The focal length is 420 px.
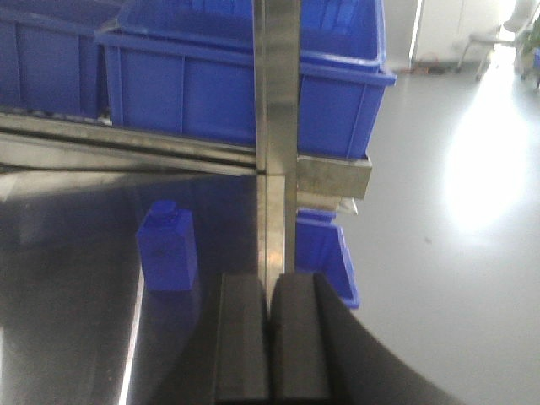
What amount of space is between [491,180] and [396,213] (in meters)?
0.68

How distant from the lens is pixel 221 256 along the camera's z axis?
1.536 feet

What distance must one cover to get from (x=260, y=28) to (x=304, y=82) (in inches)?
5.07

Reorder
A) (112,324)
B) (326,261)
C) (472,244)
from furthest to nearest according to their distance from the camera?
(472,244), (326,261), (112,324)

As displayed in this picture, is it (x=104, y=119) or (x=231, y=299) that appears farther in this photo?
(x=104, y=119)

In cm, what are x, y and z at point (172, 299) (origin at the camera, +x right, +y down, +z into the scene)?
(-9.4, 10.7, 40.7)

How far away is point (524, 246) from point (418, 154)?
3.204 ft

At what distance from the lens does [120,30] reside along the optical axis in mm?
652

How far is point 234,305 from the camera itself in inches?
3.90

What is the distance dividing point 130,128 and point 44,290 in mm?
344

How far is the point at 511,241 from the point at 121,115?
171.1cm

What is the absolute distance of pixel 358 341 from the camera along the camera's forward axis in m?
0.09

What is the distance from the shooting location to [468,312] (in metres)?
1.42

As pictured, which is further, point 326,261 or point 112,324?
point 326,261

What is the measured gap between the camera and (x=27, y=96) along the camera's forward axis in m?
0.73

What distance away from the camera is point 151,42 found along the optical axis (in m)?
0.64

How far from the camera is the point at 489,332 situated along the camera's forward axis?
4.393 feet

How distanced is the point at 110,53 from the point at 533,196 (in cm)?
217.8

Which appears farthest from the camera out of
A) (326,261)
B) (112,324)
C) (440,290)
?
(440,290)

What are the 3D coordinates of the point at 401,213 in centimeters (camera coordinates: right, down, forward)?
(63.0, 11.4, 199.6)

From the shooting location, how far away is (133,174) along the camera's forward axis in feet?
2.18

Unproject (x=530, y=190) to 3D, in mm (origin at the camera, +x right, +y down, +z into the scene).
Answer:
(1355, 5, 2179)

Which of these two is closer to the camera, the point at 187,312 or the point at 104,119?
the point at 187,312
